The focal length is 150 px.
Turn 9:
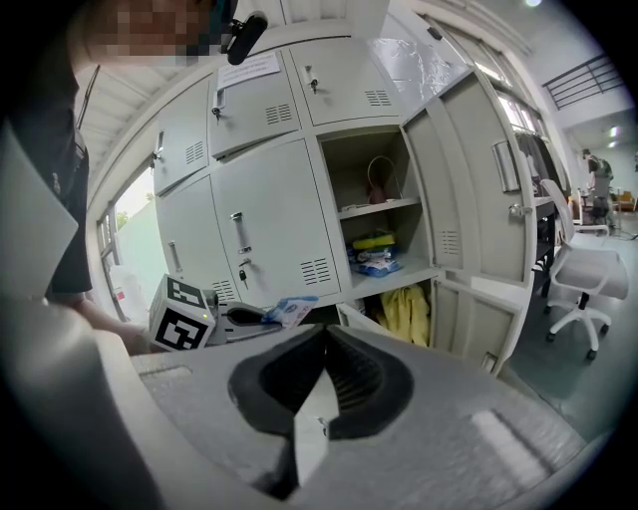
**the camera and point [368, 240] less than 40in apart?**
yep

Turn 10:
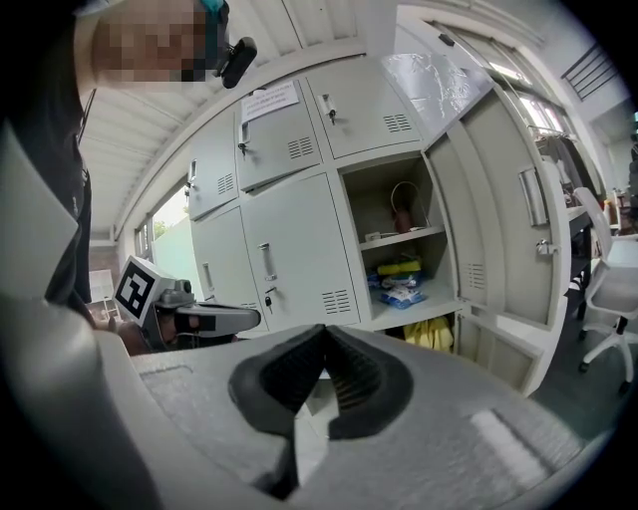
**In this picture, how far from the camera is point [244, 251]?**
I'd estimate 17.7in.

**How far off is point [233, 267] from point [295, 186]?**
Close to 13.0in.

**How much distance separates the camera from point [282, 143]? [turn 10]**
About 15.5in from the camera.

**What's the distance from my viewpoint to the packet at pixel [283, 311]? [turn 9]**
Maybe 9.3in.

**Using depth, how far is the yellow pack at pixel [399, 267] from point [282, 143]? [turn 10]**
approx 24.8in

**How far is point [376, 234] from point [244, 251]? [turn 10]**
Approximately 17.9in.

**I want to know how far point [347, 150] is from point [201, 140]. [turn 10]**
26.4in

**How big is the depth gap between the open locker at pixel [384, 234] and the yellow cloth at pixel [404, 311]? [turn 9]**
It's 4.8in farther away.

